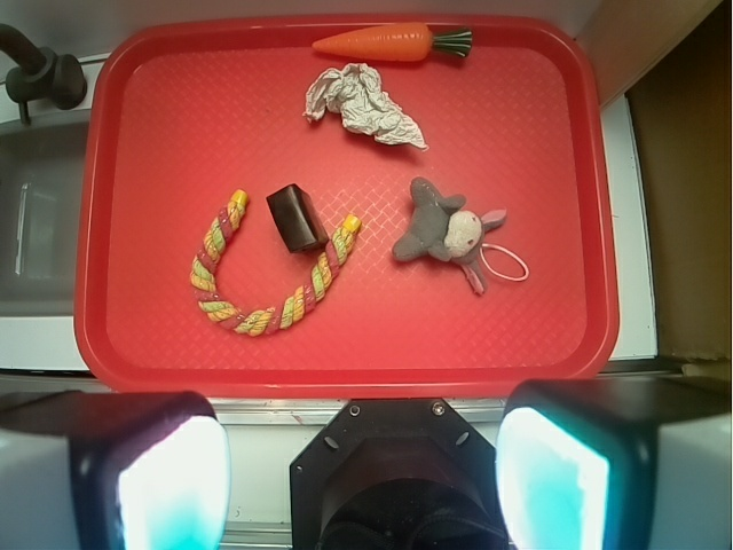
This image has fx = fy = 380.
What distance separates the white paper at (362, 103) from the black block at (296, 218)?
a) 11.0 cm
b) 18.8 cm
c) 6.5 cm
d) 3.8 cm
a
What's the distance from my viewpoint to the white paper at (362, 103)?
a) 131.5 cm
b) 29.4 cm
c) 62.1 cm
b
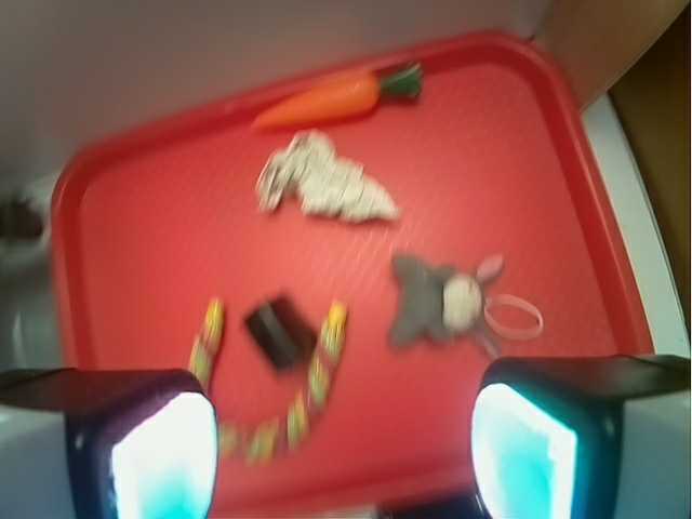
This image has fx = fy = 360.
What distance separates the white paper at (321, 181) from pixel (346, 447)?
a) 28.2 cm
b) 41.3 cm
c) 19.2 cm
c
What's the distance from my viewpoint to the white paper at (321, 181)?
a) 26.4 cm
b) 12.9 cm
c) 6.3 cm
a
